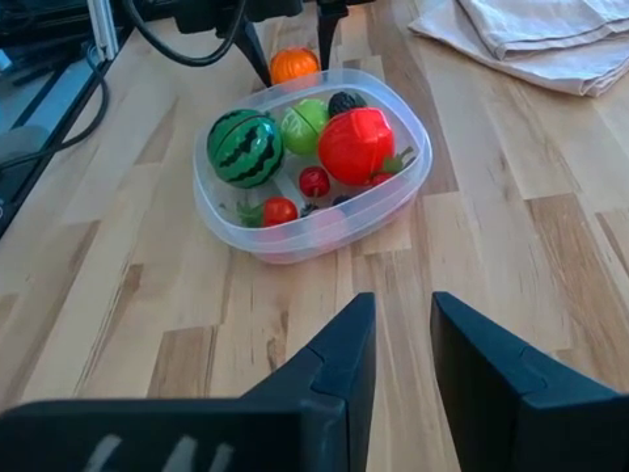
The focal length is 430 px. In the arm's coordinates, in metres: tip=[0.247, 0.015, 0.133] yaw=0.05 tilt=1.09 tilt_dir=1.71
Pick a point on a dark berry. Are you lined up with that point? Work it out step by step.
Dark berry: at (347, 102)
Where the gripper would land if lowered straight down: (432, 456)
Gap right in the picture: about -0.040 m
Gap up in the picture: about 0.232 m
Picture right, in the arm's axes = (cos(yaw), sin(yaw)) = (cos(0.05), sin(0.05)) = (0.999, 0.050)
Picture up, in the arm's axes = (-sin(yaw), cos(yaw)) = (-0.050, 0.999)
Move = gap right * picture right + gap up * picture up = -0.040 * (0.999, 0.050) + 0.232 * (-0.050, 0.999) = (-0.052, 0.230) m
New position = tip + move = (0.247, 0.015) + (-0.052, 0.230) = (0.195, 0.245) m
Length of the move = sqrt((-0.052)^2 + 0.230^2) = 0.236 m
Lined up (within 0.02 m)? 0.236 >= 0.02, so no
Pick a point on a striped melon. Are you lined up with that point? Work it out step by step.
Striped melon: at (245, 147)
Where the gripper would land if lowered straight down: (432, 456)
Gap right in the picture: about -0.112 m
Gap up in the picture: about 0.187 m
Picture right, in the arm's axes = (cos(yaw), sin(yaw)) = (cos(0.05), sin(0.05)) = (0.999, 0.050)
Picture up, in the arm's axes = (-sin(yaw), cos(yaw)) = (-0.050, 0.999)
Move = gap right * picture right + gap up * picture up = -0.112 * (0.999, 0.050) + 0.187 * (-0.050, 0.999) = (-0.121, 0.181) m
New position = tip + move = (0.247, 0.015) + (-0.121, 0.181) = (0.126, 0.196) m
Length of the move = sqrt((-0.121)^2 + 0.181^2) = 0.218 m
Lined up (within 0.02 m)? 0.218 >= 0.02, so no
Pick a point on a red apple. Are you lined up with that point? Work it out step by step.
Red apple: at (357, 144)
Where the gripper would land if lowered straight down: (432, 456)
Gap right in the picture: about -0.033 m
Gap up in the picture: about 0.185 m
Picture right, in the arm's axes = (cos(yaw), sin(yaw)) = (cos(0.05), sin(0.05)) = (0.999, 0.050)
Picture up, in the arm's axes = (-sin(yaw), cos(yaw)) = (-0.050, 0.999)
Move = gap right * picture right + gap up * picture up = -0.033 * (0.999, 0.050) + 0.185 * (-0.050, 0.999) = (-0.042, 0.183) m
New position = tip + move = (0.247, 0.015) + (-0.042, 0.183) = (0.205, 0.198) m
Length of the move = sqrt((-0.042)^2 + 0.183^2) = 0.188 m
Lined up (within 0.02 m)? 0.188 >= 0.02, so no
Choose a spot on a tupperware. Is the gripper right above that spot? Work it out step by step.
Tupperware: at (312, 168)
Where the gripper would land if lowered straight down: (432, 456)
Gap right in the picture: about -0.071 m
Gap up in the picture: about 0.194 m
Picture right, in the arm's axes = (cos(yaw), sin(yaw)) = (cos(0.05), sin(0.05)) = (0.999, 0.050)
Picture up, in the arm's axes = (-sin(yaw), cos(yaw)) = (-0.050, 0.999)
Move = gap right * picture right + gap up * picture up = -0.071 * (0.999, 0.050) + 0.194 * (-0.050, 0.999) = (-0.081, 0.190) m
New position = tip + move = (0.247, 0.015) + (-0.081, 0.190) = (0.166, 0.205) m
Length of the move = sqrt((-0.081)^2 + 0.190^2) = 0.207 m
Lined up (within 0.02 m)? 0.207 >= 0.02, so no
